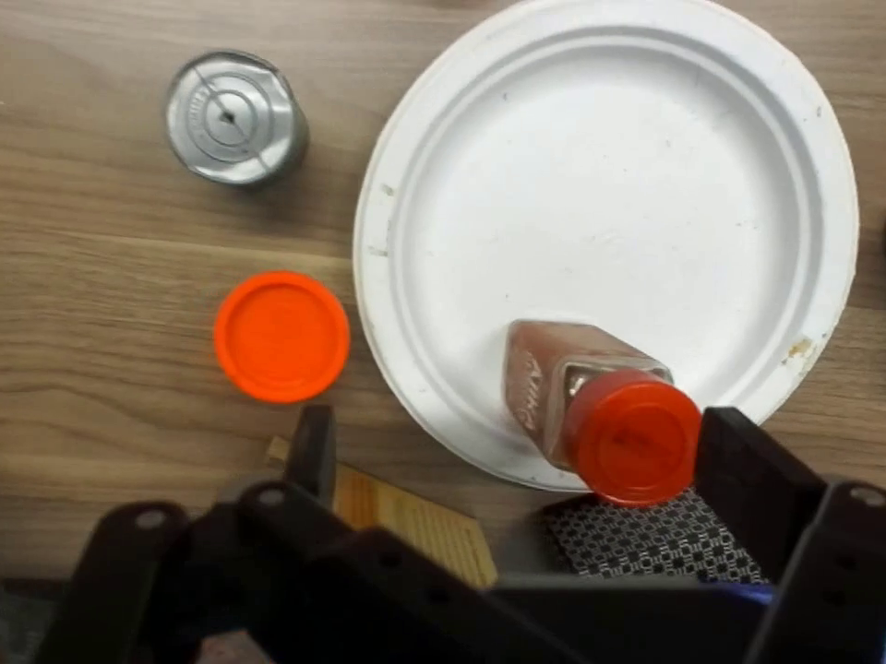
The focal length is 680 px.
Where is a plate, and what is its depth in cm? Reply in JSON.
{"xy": [611, 181], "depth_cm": 30.5}
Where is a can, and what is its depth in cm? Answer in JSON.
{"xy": [237, 132], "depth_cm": 23.1}
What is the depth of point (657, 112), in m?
0.298
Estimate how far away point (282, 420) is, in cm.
32.1
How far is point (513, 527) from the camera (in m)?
0.340
